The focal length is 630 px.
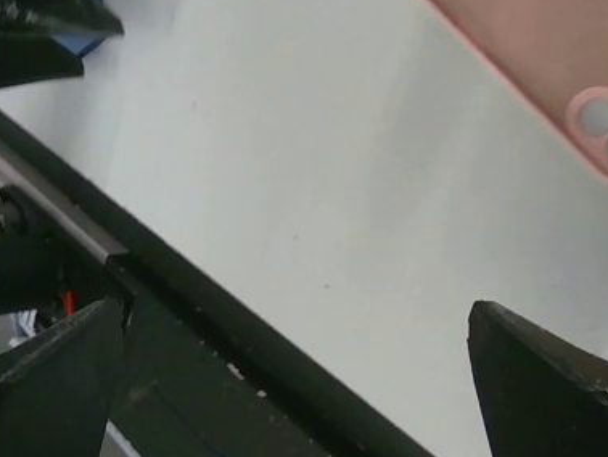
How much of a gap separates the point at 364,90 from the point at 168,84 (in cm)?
16.1

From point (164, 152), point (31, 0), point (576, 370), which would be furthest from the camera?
point (164, 152)

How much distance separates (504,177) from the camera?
0.936ft

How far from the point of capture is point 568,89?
0.263m

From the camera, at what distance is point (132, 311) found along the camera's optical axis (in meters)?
0.461

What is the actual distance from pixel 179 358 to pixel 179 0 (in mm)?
240

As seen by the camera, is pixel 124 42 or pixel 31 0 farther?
pixel 124 42

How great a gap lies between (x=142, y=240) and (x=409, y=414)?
0.243 meters

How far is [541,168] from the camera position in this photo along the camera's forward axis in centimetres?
27.5

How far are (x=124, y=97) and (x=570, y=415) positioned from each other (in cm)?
42.3

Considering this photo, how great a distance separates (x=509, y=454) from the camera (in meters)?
0.120

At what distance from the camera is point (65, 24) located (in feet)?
1.197

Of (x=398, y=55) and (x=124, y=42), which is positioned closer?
(x=398, y=55)

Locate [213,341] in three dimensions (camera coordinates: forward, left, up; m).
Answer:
(0.418, 0.061, -0.076)

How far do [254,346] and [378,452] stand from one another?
0.343 feet

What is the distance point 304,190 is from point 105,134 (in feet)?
0.652

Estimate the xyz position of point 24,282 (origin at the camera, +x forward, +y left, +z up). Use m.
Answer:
(0.469, 0.210, -0.041)

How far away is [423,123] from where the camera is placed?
1.015 ft

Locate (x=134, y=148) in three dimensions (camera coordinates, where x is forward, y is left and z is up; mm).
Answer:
(456, 123, 57)

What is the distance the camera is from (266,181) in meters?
0.377

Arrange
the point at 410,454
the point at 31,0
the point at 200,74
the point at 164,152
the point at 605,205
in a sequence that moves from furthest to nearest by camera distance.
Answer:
the point at 164,152 > the point at 200,74 > the point at 31,0 > the point at 410,454 > the point at 605,205

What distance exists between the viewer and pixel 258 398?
15.25 inches

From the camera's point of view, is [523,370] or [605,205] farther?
[605,205]
